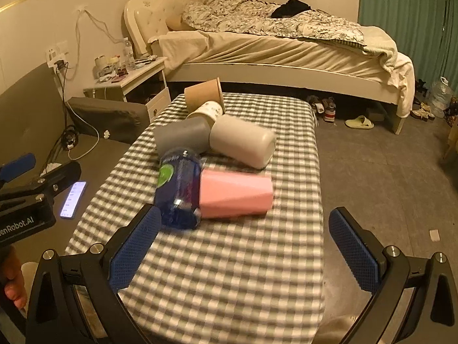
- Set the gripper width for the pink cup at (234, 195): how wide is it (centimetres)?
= 6.2
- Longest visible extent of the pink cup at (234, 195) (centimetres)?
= 9.5
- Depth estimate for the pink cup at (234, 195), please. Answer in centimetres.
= 25.1
